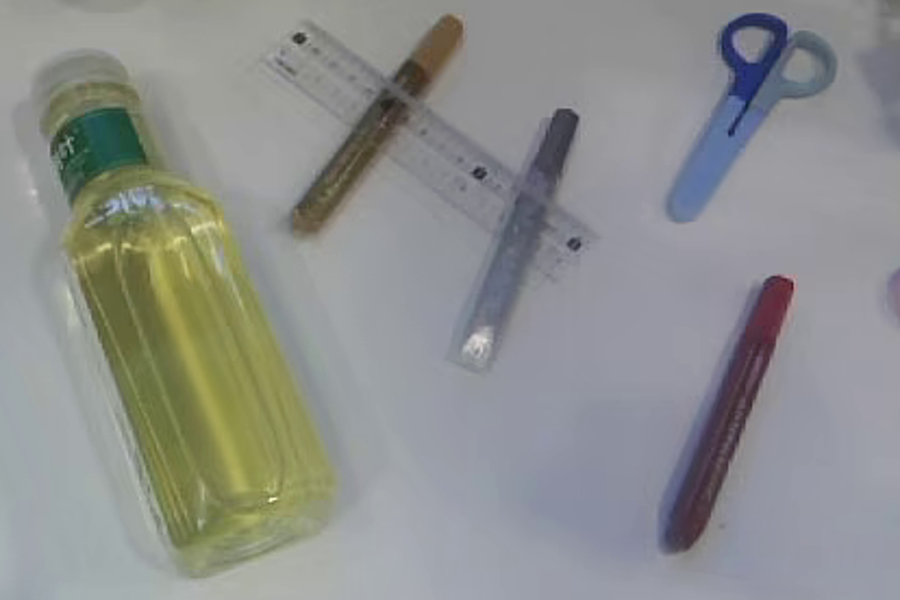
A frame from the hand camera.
How wide is the bottle seen at column 229, row 453 from the gripper's point of view? Answer in cm. Number only. -> 5.8
From end to end, how long is the bottle seen at column 229, row 453? Answer in cm. Number only. -> 20.4
